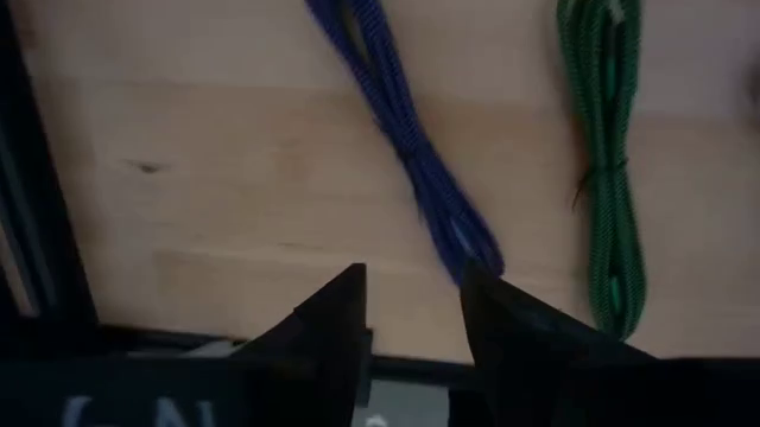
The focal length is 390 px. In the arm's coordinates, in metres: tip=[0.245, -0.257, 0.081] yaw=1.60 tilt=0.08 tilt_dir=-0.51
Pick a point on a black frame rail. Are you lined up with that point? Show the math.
Black frame rail: pixel (30, 178)
Where the gripper would land: (411, 181)
Error right in the picture ≈ -0.215 m
Error up in the picture ≈ -0.006 m
Picture right, in the arm's axes = (cos(yaw), sin(yaw)) = (cos(1.60), sin(1.60)) = (-0.029, 1.000)
Picture up, in the arm's axes = (-sin(yaw), cos(yaw)) = (-1.000, -0.029)
Move = error right · picture right + error up · picture up = -0.215 · (-0.029, 1.000) + (-0.006) · (-1.000, -0.029) = (0.012, -0.215) m
Target = tip + move = (0.245, -0.257) + (0.012, -0.215) = (0.257, -0.472) m
Distance to move = √(0.012² + (-0.215)²) = 0.215 m
Lined up (within 0.02 m)? 0.215 ≥ 0.02, so no
